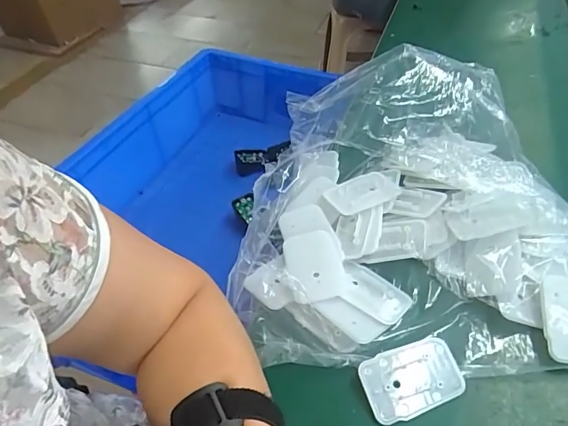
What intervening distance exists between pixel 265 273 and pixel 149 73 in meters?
1.702

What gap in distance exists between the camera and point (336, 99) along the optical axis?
46.4cm

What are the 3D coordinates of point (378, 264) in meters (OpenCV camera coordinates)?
(0.081, 0.044, 0.377)

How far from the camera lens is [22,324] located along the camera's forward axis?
0.190m

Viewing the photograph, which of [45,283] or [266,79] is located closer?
[45,283]

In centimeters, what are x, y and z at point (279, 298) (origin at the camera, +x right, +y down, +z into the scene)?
(-0.3, 6.7, 35.2)

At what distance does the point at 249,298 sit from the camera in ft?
1.205

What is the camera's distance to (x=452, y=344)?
0.326 m

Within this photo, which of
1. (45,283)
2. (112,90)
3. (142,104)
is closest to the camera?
(45,283)

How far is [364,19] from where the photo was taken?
132.0cm

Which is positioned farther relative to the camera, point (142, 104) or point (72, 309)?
point (142, 104)

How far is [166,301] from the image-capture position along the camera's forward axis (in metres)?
0.294

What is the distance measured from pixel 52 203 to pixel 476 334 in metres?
0.295

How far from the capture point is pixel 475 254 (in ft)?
1.142

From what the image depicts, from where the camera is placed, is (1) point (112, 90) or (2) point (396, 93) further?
(1) point (112, 90)

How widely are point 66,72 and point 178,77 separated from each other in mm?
1301

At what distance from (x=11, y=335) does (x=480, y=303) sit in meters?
0.302

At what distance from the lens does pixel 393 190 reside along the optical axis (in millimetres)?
415

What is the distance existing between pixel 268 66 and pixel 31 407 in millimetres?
724

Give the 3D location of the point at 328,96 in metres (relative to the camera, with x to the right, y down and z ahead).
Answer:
(0.047, -0.120, 0.461)

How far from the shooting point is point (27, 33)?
6.071ft

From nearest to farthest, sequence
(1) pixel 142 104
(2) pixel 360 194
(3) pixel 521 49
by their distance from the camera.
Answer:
(2) pixel 360 194, (3) pixel 521 49, (1) pixel 142 104

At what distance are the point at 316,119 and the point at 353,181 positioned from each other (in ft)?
0.323
